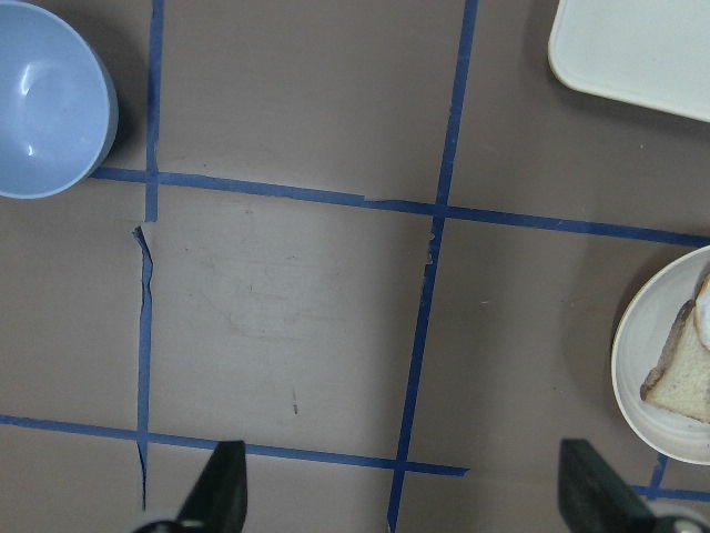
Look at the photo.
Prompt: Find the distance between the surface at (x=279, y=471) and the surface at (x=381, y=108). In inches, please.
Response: 13.4 in

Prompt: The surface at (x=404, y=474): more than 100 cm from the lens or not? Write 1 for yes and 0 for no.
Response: 0

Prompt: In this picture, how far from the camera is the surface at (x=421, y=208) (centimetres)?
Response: 43.0 cm

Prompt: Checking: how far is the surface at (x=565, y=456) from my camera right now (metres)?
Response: 0.141 m

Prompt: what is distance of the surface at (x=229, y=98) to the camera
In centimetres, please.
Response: 41.2 cm

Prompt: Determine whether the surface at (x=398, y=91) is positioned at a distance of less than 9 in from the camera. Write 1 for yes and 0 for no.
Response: 0

